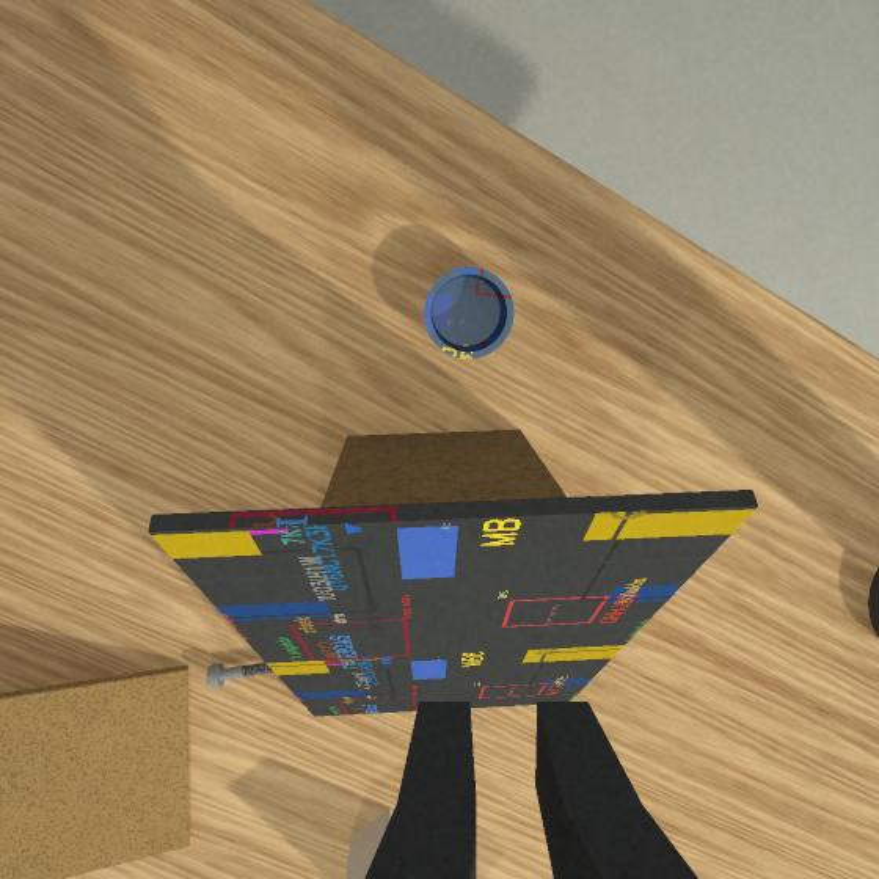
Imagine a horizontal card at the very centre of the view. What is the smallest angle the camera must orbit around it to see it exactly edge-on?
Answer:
Approx. 75 degrees
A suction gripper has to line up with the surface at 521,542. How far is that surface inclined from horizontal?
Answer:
Approx. 43 degrees
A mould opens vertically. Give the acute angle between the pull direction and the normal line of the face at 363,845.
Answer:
Approx. 90 degrees
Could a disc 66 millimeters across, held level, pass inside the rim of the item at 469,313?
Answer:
Nope
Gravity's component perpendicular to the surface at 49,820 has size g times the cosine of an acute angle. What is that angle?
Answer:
Approx. 21 degrees
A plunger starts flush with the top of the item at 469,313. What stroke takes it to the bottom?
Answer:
Approx. 14 millimeters
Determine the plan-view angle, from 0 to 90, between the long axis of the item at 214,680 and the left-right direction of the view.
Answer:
Approx. 8 degrees
